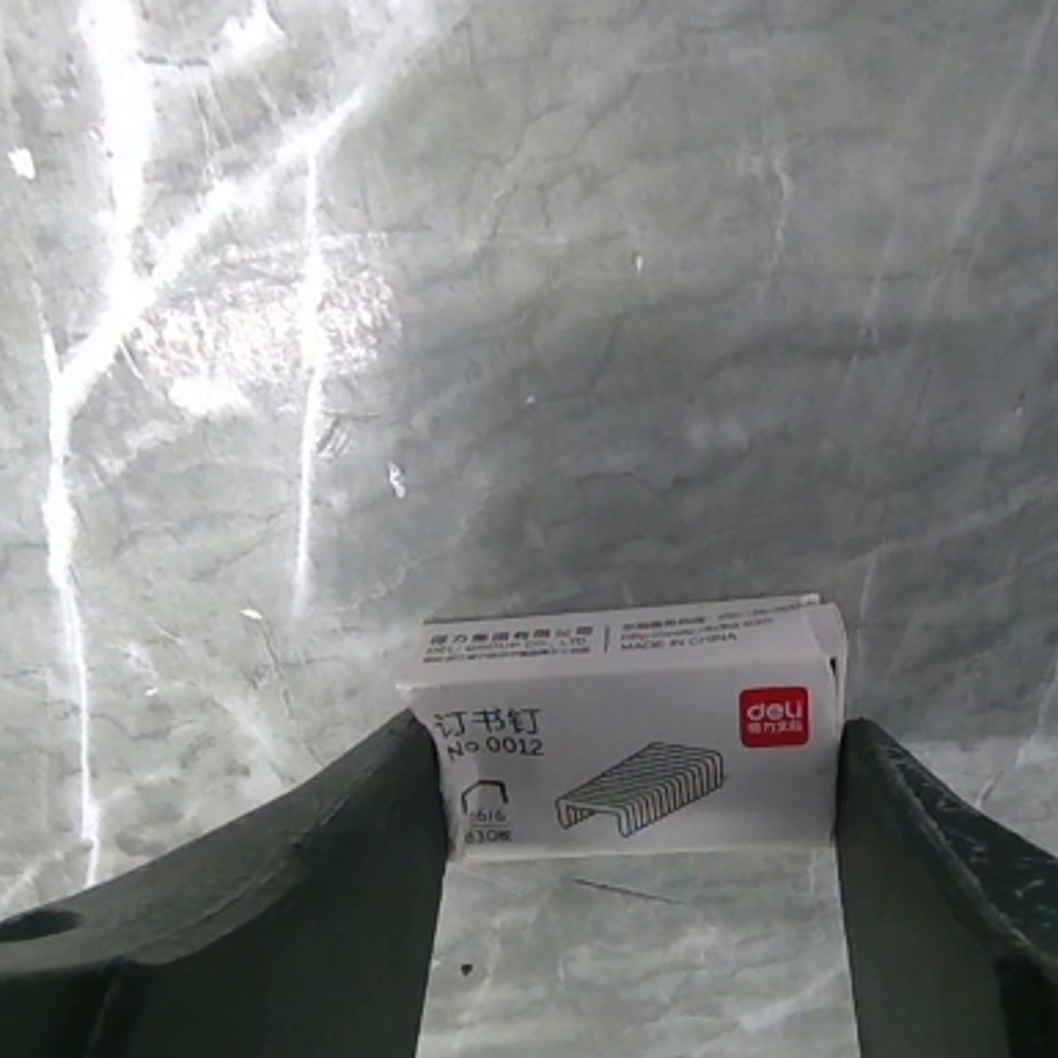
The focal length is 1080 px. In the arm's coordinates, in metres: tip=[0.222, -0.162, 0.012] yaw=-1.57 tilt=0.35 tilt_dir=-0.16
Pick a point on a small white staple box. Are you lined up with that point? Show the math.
Small white staple box: pixel (652, 726)
Spot straight below the gripper: (651, 736)
Error right in the image ~ 0.000 m
Error up in the image ~ 0.010 m
Image right, in the arm's axes = (cos(yaw), sin(yaw)) = (cos(-1.57), sin(-1.57)) = (0.001, -1.000)
Image up, in the arm's axes = (-sin(yaw), cos(yaw)) = (1.000, 0.001)
Move = error right * image right + error up * image up = 0.000 * (0.001, -1.000) + 0.010 * (1.000, 0.001) = (0.010, 0.000) m
New position = tip + move = (0.222, -0.162) + (0.010, 0.000) = (0.232, -0.162) m
Distance to move = sqrt(0.010**2 + 0.000**2) = 0.010 m
Lined up (within 0.02 m)? 0.010 < 0.02, so yes
